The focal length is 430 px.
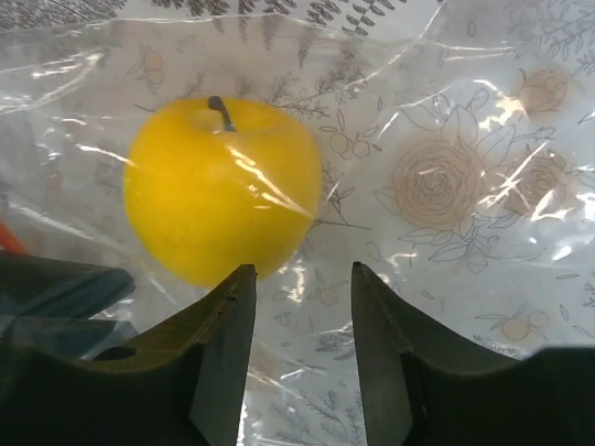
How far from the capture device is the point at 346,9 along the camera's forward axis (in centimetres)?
19.0

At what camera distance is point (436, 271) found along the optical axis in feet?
0.67

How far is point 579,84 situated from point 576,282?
85mm

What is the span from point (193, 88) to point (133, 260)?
4.03 inches

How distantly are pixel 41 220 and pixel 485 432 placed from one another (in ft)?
0.91

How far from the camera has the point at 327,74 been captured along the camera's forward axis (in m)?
0.20

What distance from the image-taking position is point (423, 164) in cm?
19.5

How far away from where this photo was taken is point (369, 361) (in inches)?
4.06

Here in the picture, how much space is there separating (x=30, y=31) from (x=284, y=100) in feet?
0.49

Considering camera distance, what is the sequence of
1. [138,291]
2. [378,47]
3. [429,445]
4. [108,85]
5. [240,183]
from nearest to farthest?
[429,445]
[240,183]
[378,47]
[108,85]
[138,291]

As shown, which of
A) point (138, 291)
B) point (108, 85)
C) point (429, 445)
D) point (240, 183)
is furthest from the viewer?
point (138, 291)

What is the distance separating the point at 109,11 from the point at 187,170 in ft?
0.41

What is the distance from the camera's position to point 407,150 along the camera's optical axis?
19.6 centimetres

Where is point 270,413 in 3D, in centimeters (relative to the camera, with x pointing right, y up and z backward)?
(-1.5, -10.7, -24.4)

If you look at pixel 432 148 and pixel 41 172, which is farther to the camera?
pixel 41 172

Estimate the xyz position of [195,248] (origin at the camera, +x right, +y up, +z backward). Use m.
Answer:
(-0.038, -0.009, -0.163)

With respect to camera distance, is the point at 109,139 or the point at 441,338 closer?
the point at 441,338

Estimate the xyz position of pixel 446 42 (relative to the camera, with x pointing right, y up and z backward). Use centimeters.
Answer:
(6.4, 7.7, -18.2)

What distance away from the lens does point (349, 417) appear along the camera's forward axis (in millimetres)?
231

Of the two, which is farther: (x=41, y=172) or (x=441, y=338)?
(x=41, y=172)

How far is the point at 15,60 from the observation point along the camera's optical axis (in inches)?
9.54

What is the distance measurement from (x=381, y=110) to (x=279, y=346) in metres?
0.13

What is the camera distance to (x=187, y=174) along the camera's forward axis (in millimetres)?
154
